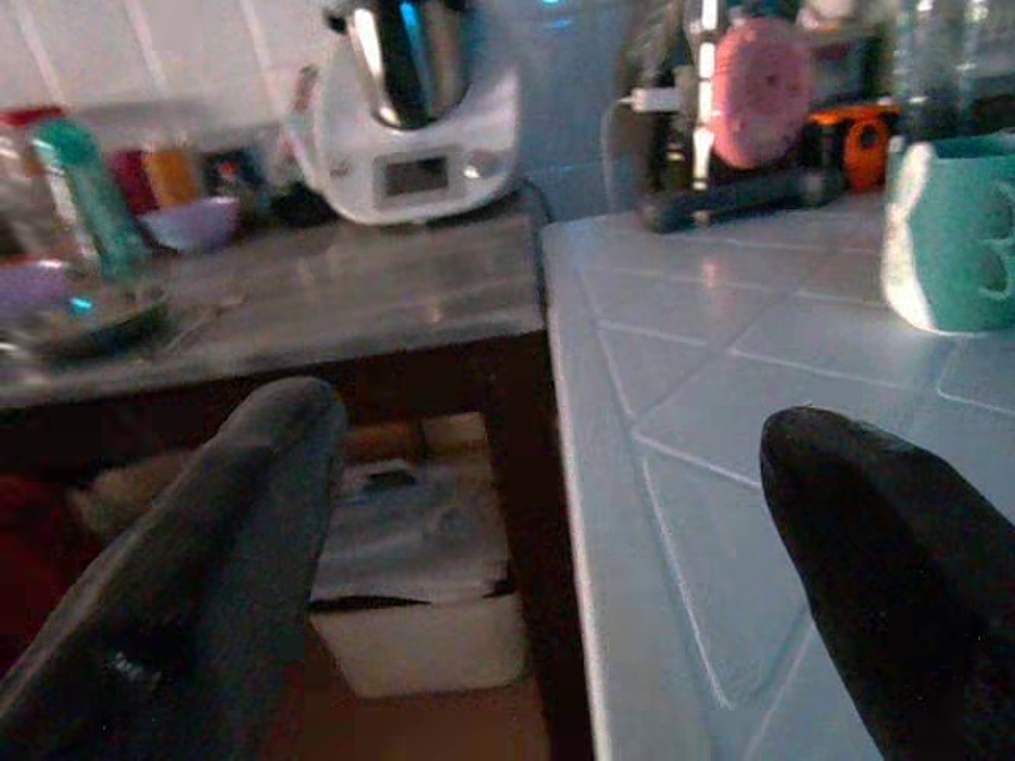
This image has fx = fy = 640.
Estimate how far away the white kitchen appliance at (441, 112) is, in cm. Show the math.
True size ≈ 29.6 cm
Edges: (311, 112), (519, 112)
Apparent size = 519 − 311 = 208 px
Distance = focal length × true size ÷ apparent size = 640 × 29.6 ÷ 208 = 91.1 cm
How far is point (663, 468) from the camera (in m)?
0.265
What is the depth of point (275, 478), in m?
0.073
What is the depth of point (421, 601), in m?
0.932
